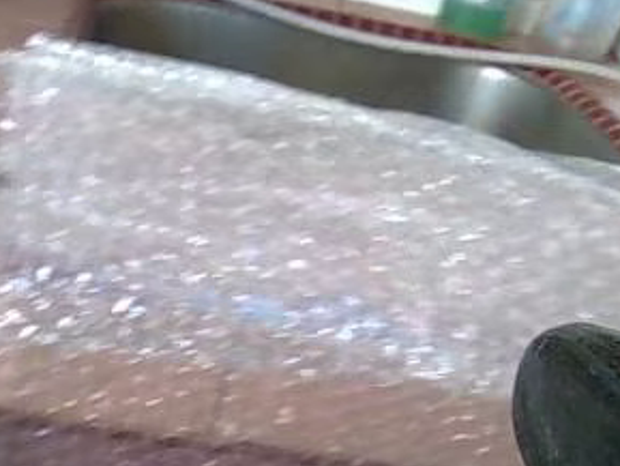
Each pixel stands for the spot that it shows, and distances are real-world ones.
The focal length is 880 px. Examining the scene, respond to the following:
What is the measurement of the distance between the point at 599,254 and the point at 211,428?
183mm

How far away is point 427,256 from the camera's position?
1.175 ft

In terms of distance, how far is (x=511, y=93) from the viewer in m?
0.810

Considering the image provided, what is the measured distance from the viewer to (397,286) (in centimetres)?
34.2

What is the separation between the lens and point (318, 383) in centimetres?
32.5

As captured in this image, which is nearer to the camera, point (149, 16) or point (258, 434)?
point (258, 434)

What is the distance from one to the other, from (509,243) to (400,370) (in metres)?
0.086

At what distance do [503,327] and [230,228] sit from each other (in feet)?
0.370

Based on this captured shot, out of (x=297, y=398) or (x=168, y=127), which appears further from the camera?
(x=168, y=127)

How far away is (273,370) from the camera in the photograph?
1.051ft

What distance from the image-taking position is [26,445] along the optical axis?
33.4cm

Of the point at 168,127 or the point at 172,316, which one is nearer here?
the point at 172,316

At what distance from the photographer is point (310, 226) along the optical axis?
354 millimetres

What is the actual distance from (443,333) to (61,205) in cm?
15.2

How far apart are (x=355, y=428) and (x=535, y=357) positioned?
24.3 centimetres

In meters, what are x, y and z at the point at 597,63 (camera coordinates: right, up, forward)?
(0.268, 0.157, 0.873)

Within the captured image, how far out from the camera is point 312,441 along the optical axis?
344 mm

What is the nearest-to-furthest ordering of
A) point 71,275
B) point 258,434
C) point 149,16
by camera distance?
point 71,275 → point 258,434 → point 149,16

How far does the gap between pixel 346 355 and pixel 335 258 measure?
0.133ft

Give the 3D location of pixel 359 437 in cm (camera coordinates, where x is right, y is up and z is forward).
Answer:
(2.0, -8.1, 34.3)

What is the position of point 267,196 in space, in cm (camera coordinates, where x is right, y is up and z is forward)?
(-1.8, 1.5, 36.1)

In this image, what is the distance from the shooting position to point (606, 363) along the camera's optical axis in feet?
0.304

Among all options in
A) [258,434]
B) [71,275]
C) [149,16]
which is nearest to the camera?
[71,275]
